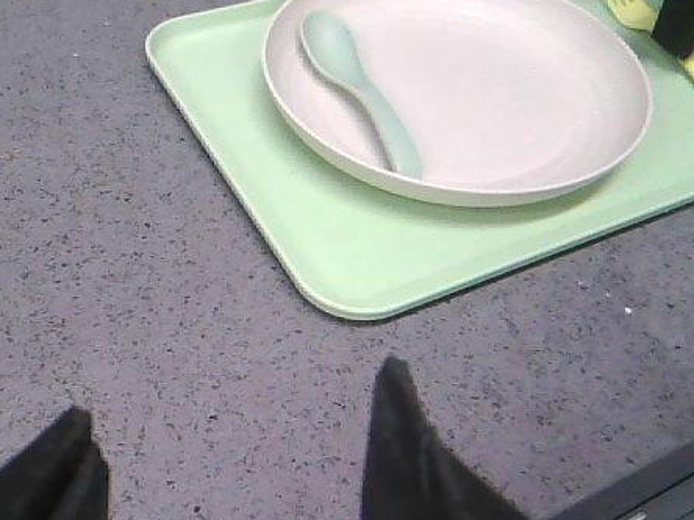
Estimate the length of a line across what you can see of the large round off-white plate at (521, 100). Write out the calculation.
Actual size ≈ 21.7 cm
Edges: (265, 45), (645, 127)
Size in the image = √((645 − 265)² + (127 − 45)²) = 389 px
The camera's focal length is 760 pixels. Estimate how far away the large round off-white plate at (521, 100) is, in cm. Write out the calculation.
Depth = focal length × actual size / size in the image = 760 × 21.7 / 389 = 42.4 cm
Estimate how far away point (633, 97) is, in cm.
44.3
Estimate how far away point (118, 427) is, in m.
0.323
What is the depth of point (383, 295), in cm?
37.0
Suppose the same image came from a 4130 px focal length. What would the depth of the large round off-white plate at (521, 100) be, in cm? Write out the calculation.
Depth = focal length × actual size / size in the image = 4130 × 21.7 / 389 = 230.4 cm
